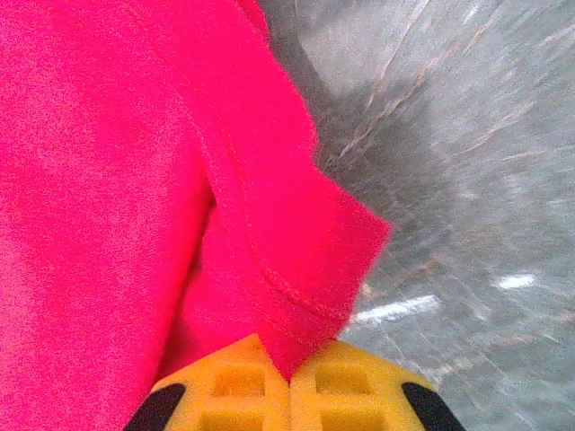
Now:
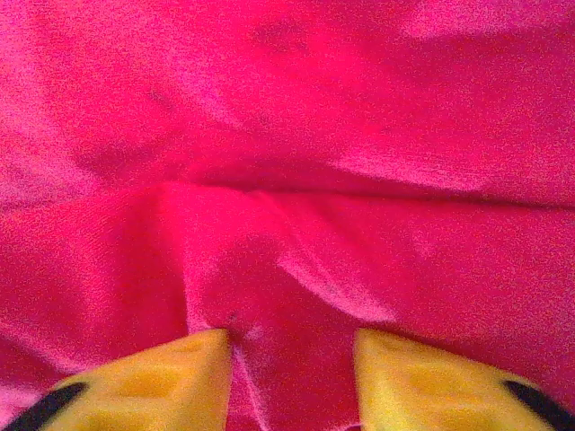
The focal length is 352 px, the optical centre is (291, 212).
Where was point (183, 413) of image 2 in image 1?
on the gripper
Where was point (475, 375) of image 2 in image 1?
on the gripper
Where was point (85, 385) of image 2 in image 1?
on the gripper
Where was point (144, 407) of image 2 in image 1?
on the gripper
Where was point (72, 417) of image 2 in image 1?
on the gripper
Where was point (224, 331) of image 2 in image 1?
on the gripper
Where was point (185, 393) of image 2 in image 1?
on the gripper
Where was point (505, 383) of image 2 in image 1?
on the gripper
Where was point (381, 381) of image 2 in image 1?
on the gripper
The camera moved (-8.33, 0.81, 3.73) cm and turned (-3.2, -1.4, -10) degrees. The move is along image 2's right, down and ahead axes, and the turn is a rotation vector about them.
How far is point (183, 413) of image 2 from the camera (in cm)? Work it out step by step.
In image 1: it moves with the camera, so can't triangulate
Depth by eye ≈ 5.8 cm
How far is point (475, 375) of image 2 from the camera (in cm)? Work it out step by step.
In image 1: it moves with the camera, so can't triangulate
Depth by eye ≈ 6.6 cm
